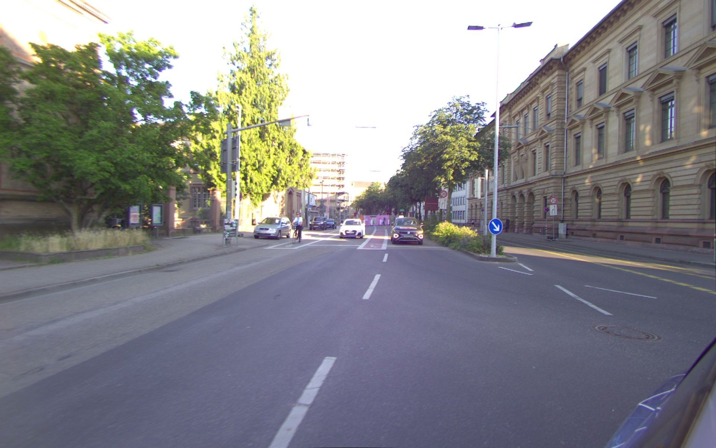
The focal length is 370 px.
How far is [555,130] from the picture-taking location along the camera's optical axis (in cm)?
3540

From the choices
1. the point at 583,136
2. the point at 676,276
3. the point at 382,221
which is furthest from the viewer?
the point at 382,221

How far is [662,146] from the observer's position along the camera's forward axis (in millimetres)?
22628

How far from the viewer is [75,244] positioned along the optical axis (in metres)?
11.3

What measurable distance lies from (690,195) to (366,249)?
18.6m

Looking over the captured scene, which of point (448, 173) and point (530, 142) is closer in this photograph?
point (448, 173)

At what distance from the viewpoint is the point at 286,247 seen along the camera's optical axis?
18503 mm

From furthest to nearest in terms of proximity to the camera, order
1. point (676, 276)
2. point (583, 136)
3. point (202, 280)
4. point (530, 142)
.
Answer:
point (530, 142) → point (583, 136) → point (676, 276) → point (202, 280)

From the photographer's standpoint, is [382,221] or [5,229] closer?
[5,229]

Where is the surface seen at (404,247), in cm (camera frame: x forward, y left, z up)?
(1855, -259, -132)

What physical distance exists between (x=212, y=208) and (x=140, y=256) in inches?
607

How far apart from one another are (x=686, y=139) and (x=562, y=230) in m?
14.1

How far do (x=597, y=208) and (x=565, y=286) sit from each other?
26.3 metres

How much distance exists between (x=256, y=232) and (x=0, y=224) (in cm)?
1281

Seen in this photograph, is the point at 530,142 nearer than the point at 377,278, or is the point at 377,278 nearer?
the point at 377,278

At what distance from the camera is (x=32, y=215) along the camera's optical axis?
540 inches

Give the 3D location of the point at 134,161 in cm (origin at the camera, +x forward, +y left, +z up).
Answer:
(1230, 726, 187)

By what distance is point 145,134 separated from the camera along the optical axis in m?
11.9

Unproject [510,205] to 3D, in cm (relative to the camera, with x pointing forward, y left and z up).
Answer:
(4801, -2045, 174)

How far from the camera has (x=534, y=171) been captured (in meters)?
41.5

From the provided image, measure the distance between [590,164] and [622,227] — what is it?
22.7ft

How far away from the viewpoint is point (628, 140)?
86.6 ft

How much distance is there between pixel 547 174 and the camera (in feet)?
118
